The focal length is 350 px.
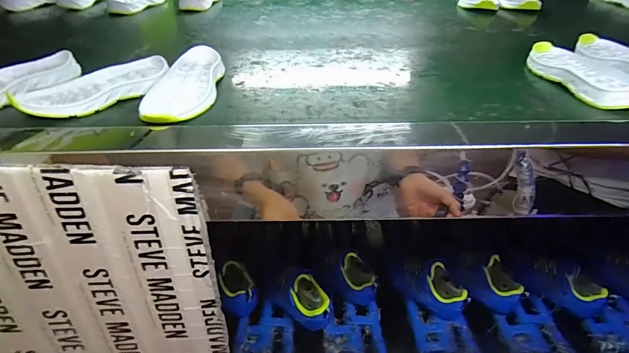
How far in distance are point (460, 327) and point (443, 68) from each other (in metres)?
0.405

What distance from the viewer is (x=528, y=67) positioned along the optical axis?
45.5 cm

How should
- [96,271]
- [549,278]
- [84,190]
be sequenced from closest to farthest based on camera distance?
[84,190], [96,271], [549,278]

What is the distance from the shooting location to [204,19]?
723 millimetres

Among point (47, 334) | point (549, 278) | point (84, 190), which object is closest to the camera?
point (84, 190)

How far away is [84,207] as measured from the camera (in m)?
0.318

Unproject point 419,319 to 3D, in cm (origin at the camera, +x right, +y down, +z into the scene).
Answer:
(17.3, 23.7, 57.9)

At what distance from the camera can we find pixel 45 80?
16.36 inches

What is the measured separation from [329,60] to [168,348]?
1.390 ft

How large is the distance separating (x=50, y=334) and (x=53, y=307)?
0.049 m

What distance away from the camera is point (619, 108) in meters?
0.361

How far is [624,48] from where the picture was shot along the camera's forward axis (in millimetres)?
473

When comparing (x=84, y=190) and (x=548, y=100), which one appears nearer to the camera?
(x=84, y=190)

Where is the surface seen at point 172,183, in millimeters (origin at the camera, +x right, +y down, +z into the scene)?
(-125, 6, 308)

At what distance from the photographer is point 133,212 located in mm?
321

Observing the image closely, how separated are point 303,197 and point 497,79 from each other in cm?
41.3

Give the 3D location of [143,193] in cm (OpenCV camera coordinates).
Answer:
(-15.2, 1.5, 31.1)

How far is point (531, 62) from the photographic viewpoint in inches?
18.01

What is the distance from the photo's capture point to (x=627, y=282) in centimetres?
59.3

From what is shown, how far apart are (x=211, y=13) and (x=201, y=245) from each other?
0.582 m

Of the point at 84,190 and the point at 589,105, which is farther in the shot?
the point at 589,105

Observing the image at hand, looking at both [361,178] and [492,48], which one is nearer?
[492,48]

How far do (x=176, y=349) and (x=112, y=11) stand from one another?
2.103ft
